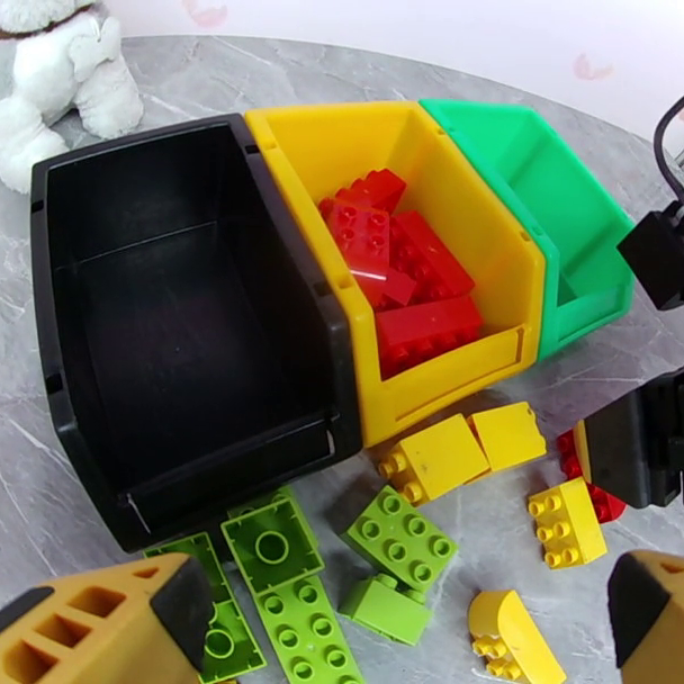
**The yellow bin @ (317, 147) doesn't move. Which way, right or left, does the yellow brick @ (442, 457) need to travel in the image to reach it?**
Left

**Horizontal direction for moving the yellow lego @ (570, 536) to the black bin @ (195, 333)? (left/right)**
Left

**In the photo, compared with the black bin @ (195, 333), is the yellow brick @ (442, 457) down or up?**
Down

**in the picture, is the black bin @ (195, 333) down or up relative to the yellow lego @ (570, 536)?**
Up

**In the image, should the yellow lego @ (570, 536) move up or down to reach the yellow bin @ (317, 147)?**
Up

